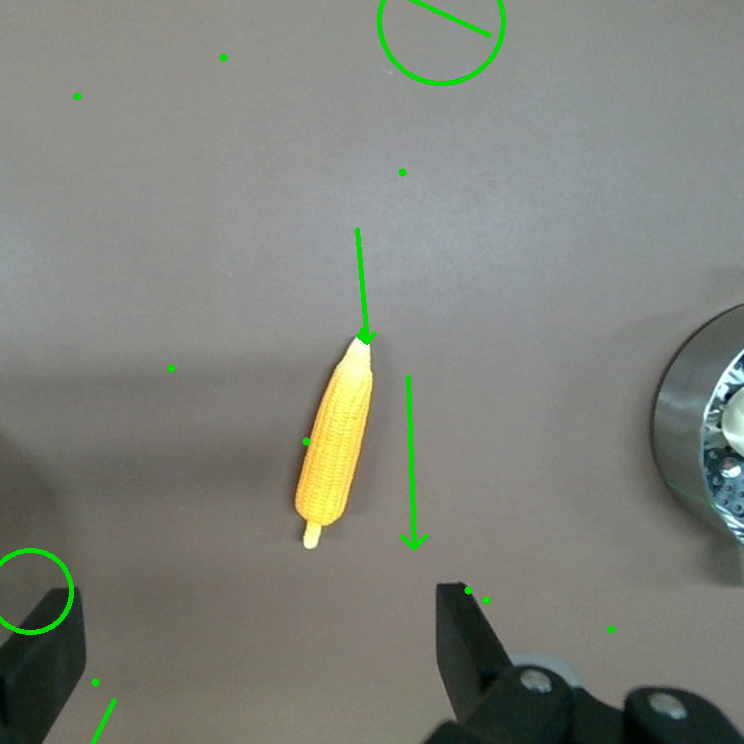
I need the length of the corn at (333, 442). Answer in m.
0.218 m
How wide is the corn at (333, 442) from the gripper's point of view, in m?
0.049 m
